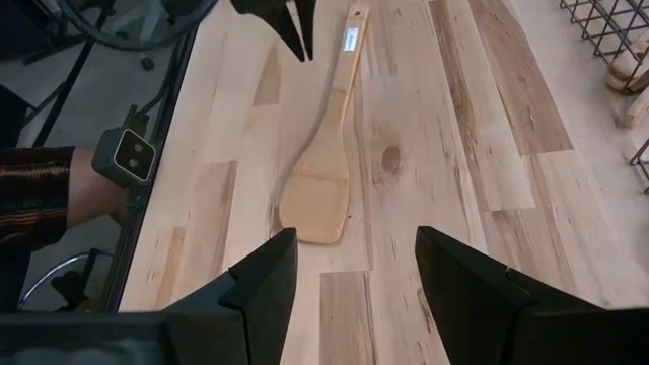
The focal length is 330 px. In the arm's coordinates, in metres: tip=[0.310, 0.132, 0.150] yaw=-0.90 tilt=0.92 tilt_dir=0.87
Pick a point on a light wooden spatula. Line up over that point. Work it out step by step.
Light wooden spatula: at (319, 193)
Going straight down, the gripper lands at: (398, 313)
Offset right in the image ≈ -0.060 m
Offset up in the image ≈ 0.106 m
Image right, in the arm's axes = (cos(yaw), sin(yaw)) = (cos(-0.90), sin(-0.90)) = (0.622, -0.783)
Image up, in the arm's axes = (-sin(yaw), cos(yaw)) = (0.783, 0.622)
Move = offset right × image right + offset up × image up = -0.060 × (0.622, -0.783) + 0.106 × (0.783, 0.622) = (0.046, 0.113) m
New position = tip + move = (0.310, 0.132) + (0.046, 0.113) = (0.356, 0.245) m
Length of the move = √(0.046² + 0.113²) = 0.122 m
Lined up to begin with (within 0.02 m)? 0.122 ≥ 0.02, so no
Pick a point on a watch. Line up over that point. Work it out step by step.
Watch: at (126, 156)
Going straight down, the gripper lands at: (398, 313)
Offset right in the image ≈ -0.241 m
Offset up in the image ≈ 0.143 m
Image right, in the arm's axes = (cos(yaw), sin(yaw)) = (cos(-0.90), sin(-0.90)) = (0.622, -0.783)
Image up, in the arm's axes = (-sin(yaw), cos(yaw)) = (0.783, 0.622)
Move = offset right × image right + offset up × image up = -0.241 × (0.622, -0.783) + 0.143 × (0.783, 0.622) = (-0.038, 0.278) m
New position = tip + move = (0.310, 0.132) + (-0.038, 0.278) = (0.272, 0.410) m
Length of the move = √((-0.038)² + 0.278²) = 0.281 m
Lined up to begin with (within 0.02 m)? 0.281 ≥ 0.02, so no
